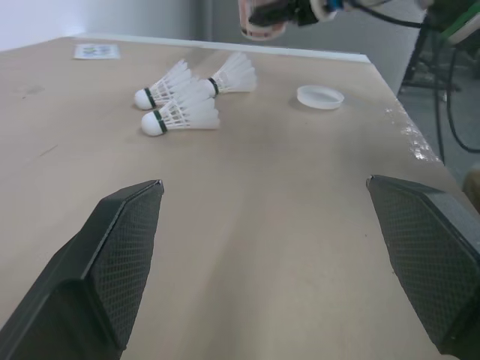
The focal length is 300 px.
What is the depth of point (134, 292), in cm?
7.3
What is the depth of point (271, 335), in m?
0.15
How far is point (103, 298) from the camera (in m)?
0.06
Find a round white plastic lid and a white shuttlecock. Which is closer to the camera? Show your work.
Round white plastic lid: pixel (316, 97), depth ≈ 42.1 cm
White shuttlecock: pixel (154, 97), depth ≈ 36.9 cm
Depths: 36.9 < 42.1
Closer to the camera: white shuttlecock
